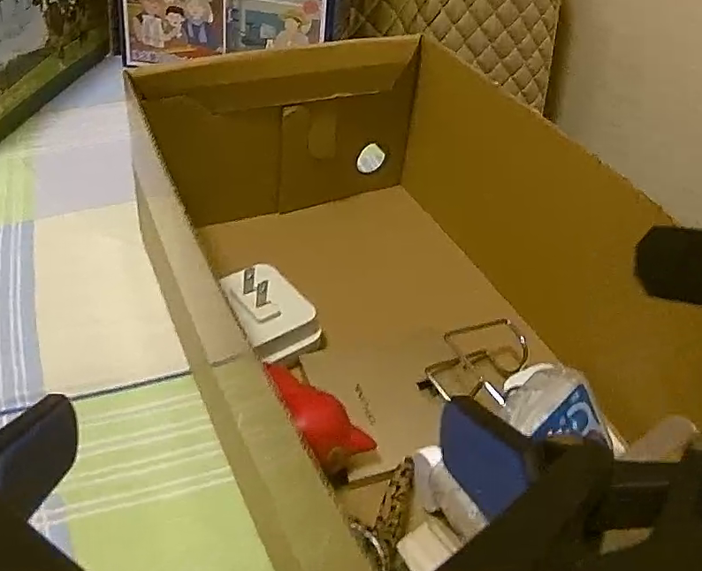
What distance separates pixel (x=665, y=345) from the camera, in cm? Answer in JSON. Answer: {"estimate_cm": 30.7}
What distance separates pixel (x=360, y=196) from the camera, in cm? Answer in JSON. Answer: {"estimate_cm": 49.6}
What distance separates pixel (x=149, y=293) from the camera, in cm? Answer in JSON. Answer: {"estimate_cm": 40.0}
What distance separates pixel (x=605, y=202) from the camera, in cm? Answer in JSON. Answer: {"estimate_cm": 32.5}
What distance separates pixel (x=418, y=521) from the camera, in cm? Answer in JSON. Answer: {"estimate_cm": 29.1}
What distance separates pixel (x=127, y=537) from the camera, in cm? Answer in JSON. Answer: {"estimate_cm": 27.8}
